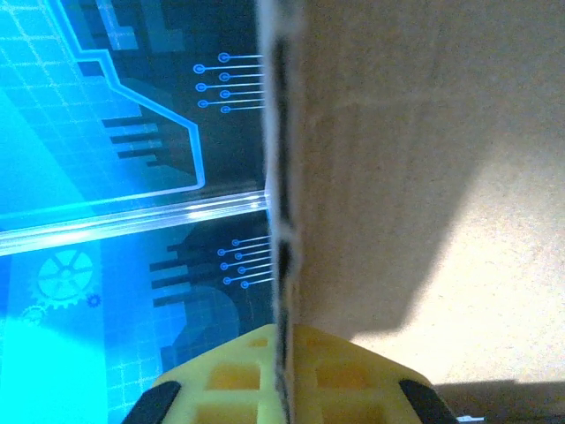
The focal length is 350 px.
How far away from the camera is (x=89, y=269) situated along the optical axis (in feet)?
2.60

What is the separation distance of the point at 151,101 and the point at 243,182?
0.33 m

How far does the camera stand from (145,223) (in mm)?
847

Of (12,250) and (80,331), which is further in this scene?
(12,250)

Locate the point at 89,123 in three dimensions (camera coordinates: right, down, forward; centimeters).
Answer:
(-32.8, -15.6, 57.8)

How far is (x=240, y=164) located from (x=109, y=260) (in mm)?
383

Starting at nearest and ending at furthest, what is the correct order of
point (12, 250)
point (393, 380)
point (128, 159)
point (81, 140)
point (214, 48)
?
1. point (393, 380)
2. point (214, 48)
3. point (81, 140)
4. point (128, 159)
5. point (12, 250)

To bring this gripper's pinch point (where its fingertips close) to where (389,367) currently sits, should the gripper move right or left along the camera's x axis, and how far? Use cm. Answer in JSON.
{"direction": "right", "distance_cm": 1.9}

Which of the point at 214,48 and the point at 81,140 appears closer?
the point at 214,48

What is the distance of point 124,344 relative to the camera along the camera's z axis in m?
0.73

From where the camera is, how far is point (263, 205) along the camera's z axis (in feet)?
2.97

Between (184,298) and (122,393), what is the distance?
0.724ft

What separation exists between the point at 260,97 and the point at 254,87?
0.090ft

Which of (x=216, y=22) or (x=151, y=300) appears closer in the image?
(x=216, y=22)

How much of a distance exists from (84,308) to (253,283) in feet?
1.24

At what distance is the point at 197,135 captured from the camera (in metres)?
0.67

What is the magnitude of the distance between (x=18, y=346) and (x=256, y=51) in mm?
749

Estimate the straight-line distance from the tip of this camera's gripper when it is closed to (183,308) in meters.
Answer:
0.74

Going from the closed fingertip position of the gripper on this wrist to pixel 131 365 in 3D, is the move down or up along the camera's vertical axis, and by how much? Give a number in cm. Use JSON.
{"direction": "down", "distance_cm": 27.8}

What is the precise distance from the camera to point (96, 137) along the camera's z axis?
609 mm

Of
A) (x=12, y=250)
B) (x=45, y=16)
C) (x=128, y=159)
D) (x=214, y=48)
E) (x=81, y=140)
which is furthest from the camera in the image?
(x=12, y=250)

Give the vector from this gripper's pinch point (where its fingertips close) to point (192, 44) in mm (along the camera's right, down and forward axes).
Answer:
(-134, -281, 402)

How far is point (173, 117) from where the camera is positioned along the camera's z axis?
0.61 m

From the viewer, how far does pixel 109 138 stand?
0.62 meters

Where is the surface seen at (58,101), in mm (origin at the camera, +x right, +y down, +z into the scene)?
(-346, -176, 526)

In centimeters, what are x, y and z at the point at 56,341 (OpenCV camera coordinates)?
(-47.9, 26.5, 71.9)

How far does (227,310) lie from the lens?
2.588 feet
